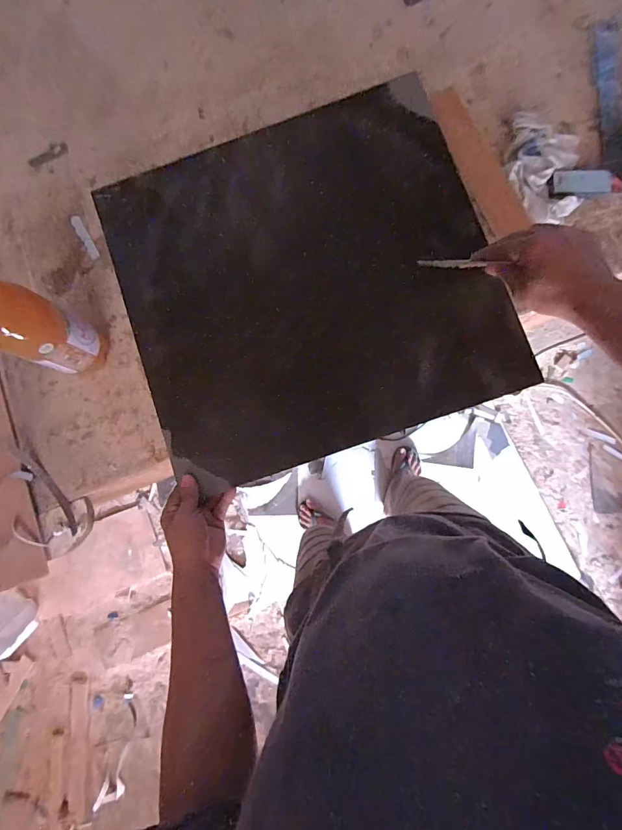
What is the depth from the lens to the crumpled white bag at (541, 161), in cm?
58.9
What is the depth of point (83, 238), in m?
0.651
